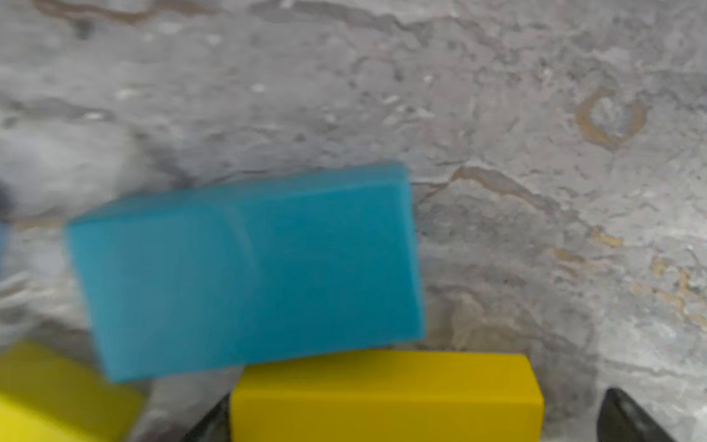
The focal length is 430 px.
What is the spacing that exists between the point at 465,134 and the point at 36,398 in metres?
0.10

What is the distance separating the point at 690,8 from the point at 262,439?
11.6cm

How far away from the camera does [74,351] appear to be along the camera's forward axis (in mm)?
110

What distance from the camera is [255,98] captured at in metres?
0.09

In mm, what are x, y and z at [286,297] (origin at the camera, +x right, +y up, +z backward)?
(-11, -12, -84)

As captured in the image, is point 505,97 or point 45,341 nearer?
point 505,97

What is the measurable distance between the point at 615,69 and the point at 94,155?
0.11 metres

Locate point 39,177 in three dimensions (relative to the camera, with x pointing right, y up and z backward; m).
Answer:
(-0.060, 0.009, -0.097)

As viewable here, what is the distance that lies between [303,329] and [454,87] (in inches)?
2.06

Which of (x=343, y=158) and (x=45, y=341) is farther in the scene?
(x=45, y=341)

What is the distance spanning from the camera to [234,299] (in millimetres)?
85

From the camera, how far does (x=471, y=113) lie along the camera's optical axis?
0.08 m

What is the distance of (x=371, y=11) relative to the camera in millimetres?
81

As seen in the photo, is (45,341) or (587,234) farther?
(45,341)

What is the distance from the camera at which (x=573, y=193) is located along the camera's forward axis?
86mm

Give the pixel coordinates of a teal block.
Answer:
[246, 268]

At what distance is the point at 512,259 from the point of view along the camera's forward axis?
9.1 cm

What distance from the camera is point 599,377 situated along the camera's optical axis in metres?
0.10

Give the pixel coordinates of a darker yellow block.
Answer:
(387,441)
